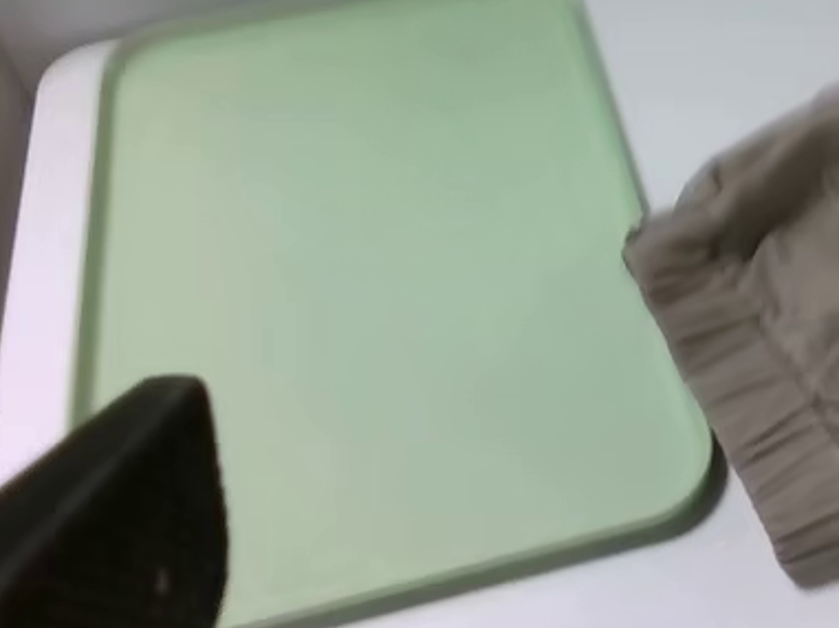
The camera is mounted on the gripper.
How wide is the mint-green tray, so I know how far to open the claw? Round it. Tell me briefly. I'd estimate 25 cm.
